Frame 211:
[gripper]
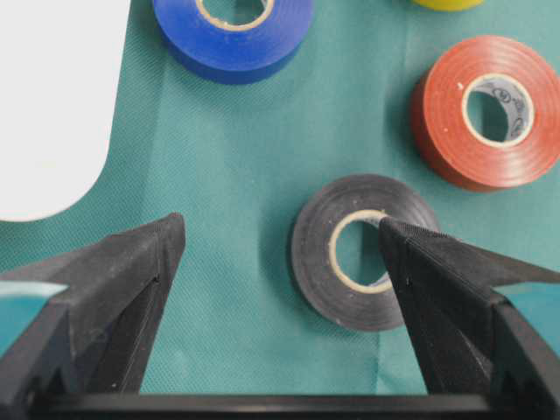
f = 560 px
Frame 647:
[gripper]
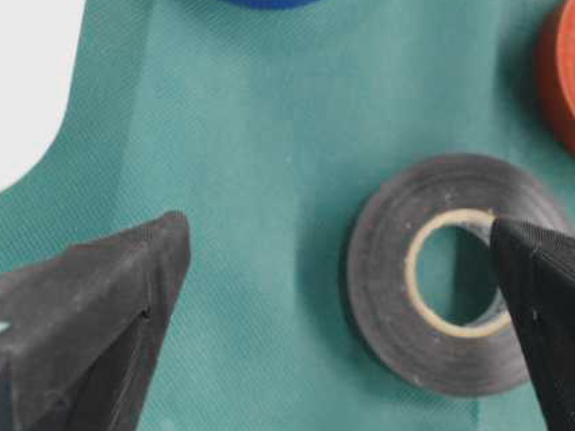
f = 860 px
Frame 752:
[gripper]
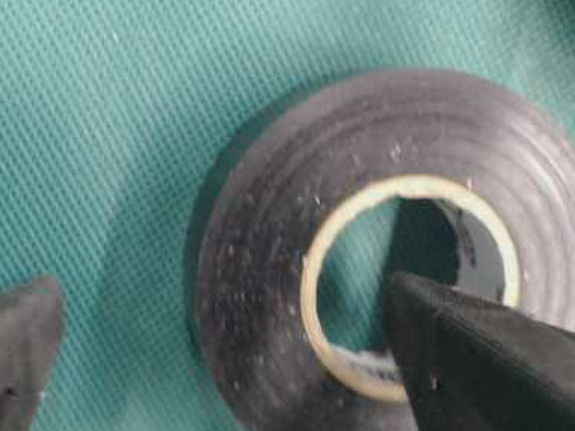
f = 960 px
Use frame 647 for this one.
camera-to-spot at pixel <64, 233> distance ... 0.249 m
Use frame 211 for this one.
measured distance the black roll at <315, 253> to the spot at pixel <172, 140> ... 0.084 m
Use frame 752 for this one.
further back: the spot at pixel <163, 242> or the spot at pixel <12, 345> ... The spot at pixel <163, 242>
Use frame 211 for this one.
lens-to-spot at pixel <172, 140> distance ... 0.259 m
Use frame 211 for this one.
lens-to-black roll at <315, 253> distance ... 0.243 m
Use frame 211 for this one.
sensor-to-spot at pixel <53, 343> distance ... 0.087 m
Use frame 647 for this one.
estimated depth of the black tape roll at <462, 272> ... 0.263 m
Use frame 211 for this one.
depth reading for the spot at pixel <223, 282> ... 0.252 m
